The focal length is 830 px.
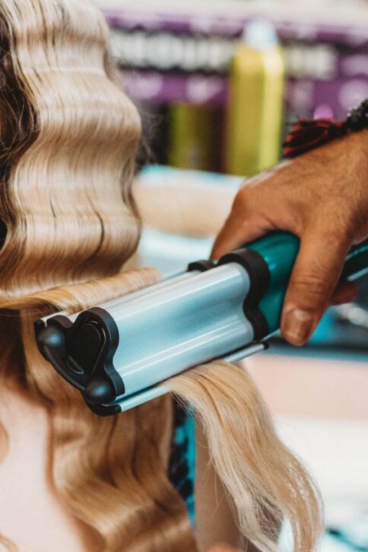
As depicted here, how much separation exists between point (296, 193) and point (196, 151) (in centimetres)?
133

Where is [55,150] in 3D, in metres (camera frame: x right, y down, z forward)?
(-0.12, -0.12, 0.77)

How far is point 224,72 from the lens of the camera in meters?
2.17

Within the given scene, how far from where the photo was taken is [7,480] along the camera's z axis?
2.62 feet

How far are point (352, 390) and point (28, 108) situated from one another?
102 centimetres

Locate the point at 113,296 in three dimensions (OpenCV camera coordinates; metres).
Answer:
(-0.06, 0.02, 0.75)

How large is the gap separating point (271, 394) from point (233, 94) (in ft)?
2.66

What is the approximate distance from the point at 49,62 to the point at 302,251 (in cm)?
30

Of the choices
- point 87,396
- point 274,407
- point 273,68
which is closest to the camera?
point 87,396

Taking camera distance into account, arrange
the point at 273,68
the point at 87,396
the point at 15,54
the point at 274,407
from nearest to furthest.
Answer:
the point at 87,396 → the point at 15,54 → the point at 274,407 → the point at 273,68

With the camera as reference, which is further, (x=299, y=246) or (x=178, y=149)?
(x=178, y=149)

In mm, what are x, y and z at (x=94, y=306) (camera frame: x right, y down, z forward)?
(-68, 24, 640)

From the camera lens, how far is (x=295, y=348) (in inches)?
64.4

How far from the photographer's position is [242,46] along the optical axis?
6.78 feet

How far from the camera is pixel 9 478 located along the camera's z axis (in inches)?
31.4

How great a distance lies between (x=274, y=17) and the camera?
2120 mm

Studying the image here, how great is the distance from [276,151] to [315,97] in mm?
251

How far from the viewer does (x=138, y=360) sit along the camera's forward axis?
0.65 metres

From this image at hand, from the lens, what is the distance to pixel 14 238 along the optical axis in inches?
29.2

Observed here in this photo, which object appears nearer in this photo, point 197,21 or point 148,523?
point 148,523

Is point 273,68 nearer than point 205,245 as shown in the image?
No

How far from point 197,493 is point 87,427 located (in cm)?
15

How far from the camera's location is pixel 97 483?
0.80m
